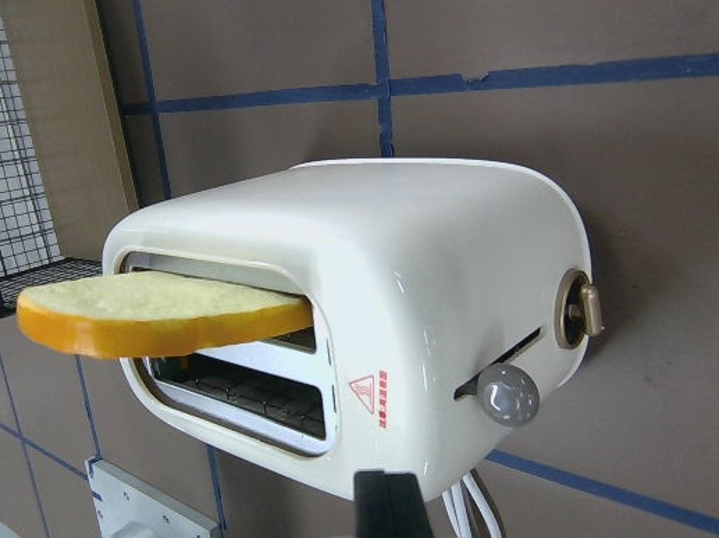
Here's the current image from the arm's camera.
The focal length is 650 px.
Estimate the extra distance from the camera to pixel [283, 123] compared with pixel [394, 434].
21.5 centimetres behind.

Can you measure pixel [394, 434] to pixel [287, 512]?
I get 38.5 centimetres.

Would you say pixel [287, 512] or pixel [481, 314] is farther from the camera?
That's pixel [287, 512].

